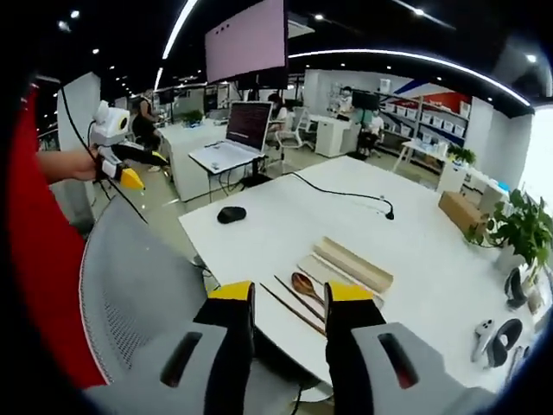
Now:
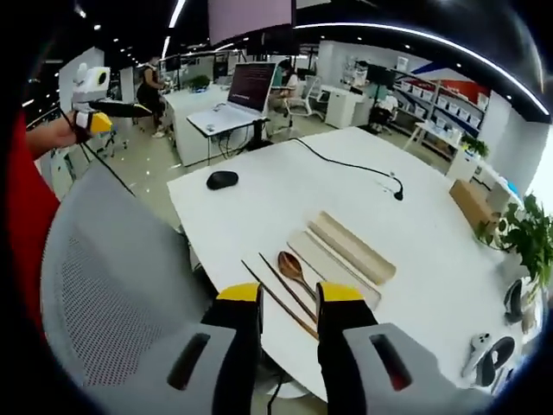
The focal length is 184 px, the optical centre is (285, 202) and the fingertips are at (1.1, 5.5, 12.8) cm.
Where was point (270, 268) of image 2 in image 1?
[285, 286]
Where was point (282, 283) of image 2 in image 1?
[297, 298]
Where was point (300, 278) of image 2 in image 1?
[312, 293]
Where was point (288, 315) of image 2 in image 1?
[304, 322]
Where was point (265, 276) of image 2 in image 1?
[281, 293]
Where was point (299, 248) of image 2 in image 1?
[308, 269]
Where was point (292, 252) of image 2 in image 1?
[302, 272]
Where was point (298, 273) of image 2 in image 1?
[310, 289]
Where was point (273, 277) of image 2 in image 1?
[288, 293]
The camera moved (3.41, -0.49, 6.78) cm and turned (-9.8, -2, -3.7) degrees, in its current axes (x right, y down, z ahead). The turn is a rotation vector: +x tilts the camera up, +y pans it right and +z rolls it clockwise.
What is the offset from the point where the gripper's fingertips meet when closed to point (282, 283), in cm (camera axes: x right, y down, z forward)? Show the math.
Match in image 1: (297, 298)
Lens distortion: too large to triangulate
Depth by eye ≈ 32.7 cm
Right of the camera ≈ -0.4 cm
Down from the camera ≈ 15.4 cm
From the fingertips = (right, down, depth) − fingertips = (-0.4, 15.4, 32.7) − (1.1, 5.5, 12.8) = (-1.5, 9.9, 19.9) cm
Between the fingers? no
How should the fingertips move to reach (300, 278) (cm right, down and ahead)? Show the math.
Match in image 1: (312, 293)
Lens distortion: too large to triangulate
Depth by eye ≈ 32.9 cm
Right of the camera ≈ 2.9 cm
Down from the camera ≈ 14.6 cm
From the fingertips = (right, down, depth) − fingertips = (2.9, 14.6, 32.9) − (1.1, 5.5, 12.8) = (1.8, 9.1, 20.1) cm
Between the fingers? no
